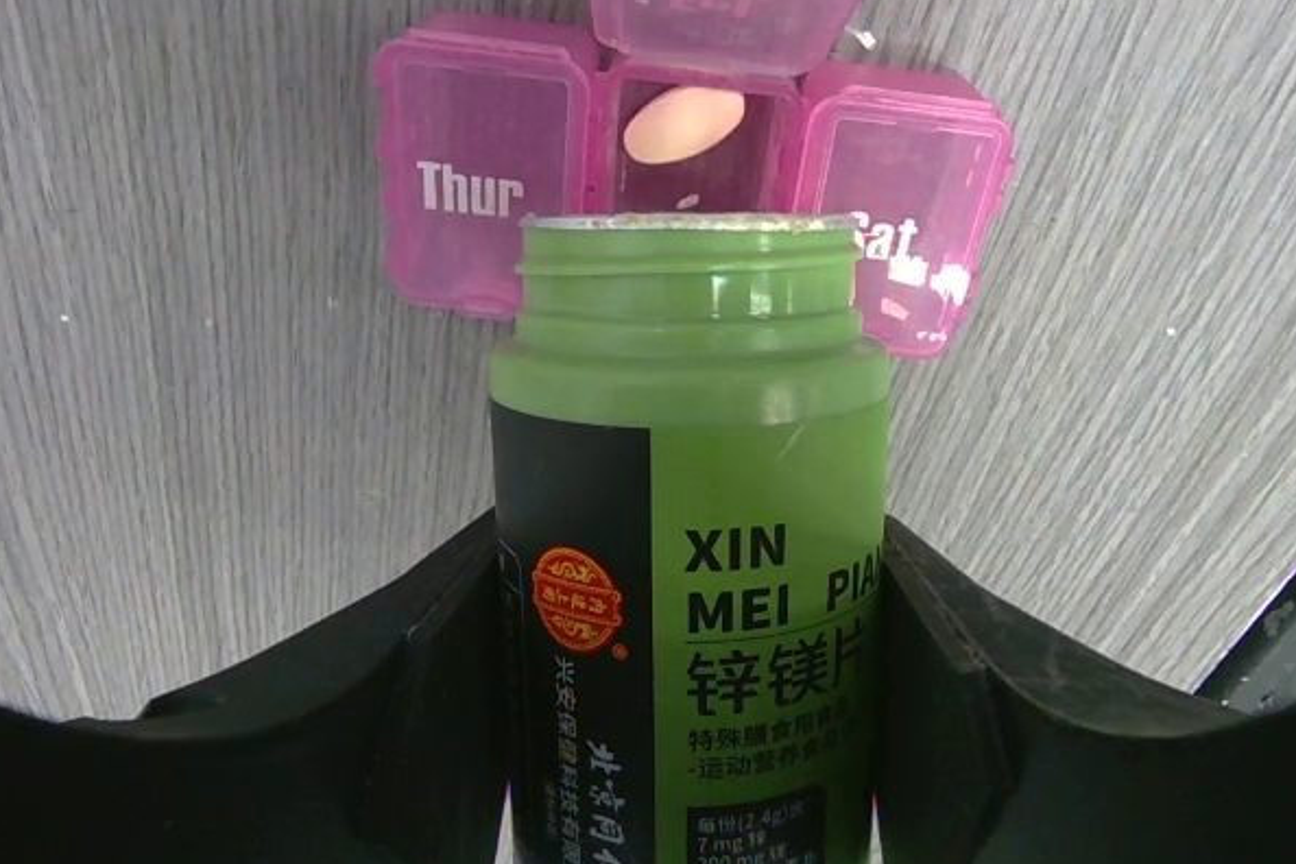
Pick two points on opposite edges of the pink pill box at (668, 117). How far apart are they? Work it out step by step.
Actual span ≈ 8.4 cm
Edges: (380, 91), (1010, 148)
Apparent span = √((1010 − 380)² + (148 − 91)²) = 633 px
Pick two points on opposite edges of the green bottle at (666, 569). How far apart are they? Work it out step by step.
Actual span ≈ 4.3 cm
Edges: (502, 569), (880, 569)
Apparent span = 880 − 502 = 378 px
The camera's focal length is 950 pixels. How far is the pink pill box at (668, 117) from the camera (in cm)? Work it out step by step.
Depth = focal length × actual span ÷ apparent span = 950 × 8.4 ÷ 633 = 12.6 cm
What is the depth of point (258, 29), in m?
0.139
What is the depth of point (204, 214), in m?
0.156
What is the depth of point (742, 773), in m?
0.062
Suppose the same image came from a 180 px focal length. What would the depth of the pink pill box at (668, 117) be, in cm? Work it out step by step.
Depth = focal length × actual span ÷ apparent span = 180 × 8.4 ÷ 633 = 2.4 cm
